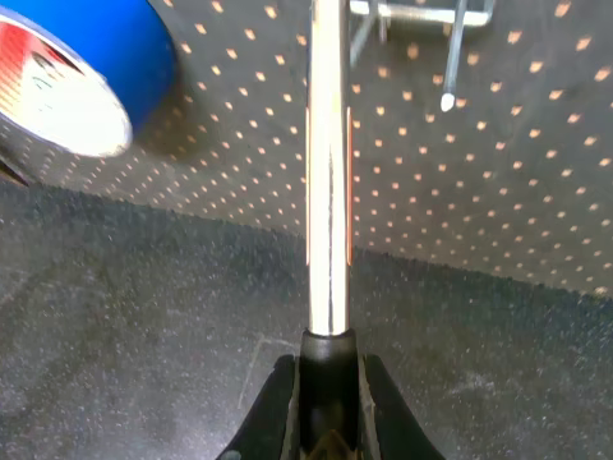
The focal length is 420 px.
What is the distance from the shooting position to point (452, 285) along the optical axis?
0.34 metres

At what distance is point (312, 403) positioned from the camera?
89mm

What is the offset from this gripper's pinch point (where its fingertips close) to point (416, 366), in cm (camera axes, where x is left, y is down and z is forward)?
(-8.1, 7.5, 22.2)

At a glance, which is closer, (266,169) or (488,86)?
(488,86)

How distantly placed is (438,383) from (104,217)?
34.3 centimetres

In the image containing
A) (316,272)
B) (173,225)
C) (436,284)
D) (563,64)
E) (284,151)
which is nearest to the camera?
(316,272)

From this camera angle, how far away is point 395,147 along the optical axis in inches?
9.37

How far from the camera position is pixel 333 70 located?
0.289 ft

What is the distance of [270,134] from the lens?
262 mm

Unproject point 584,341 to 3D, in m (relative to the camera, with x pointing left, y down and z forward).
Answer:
(-0.214, 0.086, 0.308)

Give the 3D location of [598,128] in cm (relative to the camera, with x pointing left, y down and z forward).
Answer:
(-13.4, -4.7, 18.4)

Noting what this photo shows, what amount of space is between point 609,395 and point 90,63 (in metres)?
0.39

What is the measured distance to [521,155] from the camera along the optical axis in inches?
8.40

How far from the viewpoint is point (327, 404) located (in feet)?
0.29

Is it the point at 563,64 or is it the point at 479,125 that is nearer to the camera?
the point at 563,64

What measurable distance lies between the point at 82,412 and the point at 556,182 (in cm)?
38.5

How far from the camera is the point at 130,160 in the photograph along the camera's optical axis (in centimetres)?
34.6

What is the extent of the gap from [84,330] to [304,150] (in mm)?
262

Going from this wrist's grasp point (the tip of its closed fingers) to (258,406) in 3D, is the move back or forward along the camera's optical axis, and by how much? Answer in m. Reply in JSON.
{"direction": "back", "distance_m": 0.025}

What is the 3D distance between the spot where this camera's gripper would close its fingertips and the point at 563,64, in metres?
0.15

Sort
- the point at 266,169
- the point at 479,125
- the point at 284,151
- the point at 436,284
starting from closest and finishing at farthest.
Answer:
the point at 479,125, the point at 284,151, the point at 266,169, the point at 436,284

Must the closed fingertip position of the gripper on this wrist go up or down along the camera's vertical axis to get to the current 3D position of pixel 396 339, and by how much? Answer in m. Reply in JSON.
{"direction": "down", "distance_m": 0.056}

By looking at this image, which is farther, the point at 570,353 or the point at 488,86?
the point at 570,353

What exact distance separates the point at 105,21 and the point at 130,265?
25.0 cm

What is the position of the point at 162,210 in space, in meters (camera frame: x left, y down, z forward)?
(0.139, -0.019, 0.413)

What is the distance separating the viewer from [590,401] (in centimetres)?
29.2

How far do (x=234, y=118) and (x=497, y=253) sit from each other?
0.21 metres
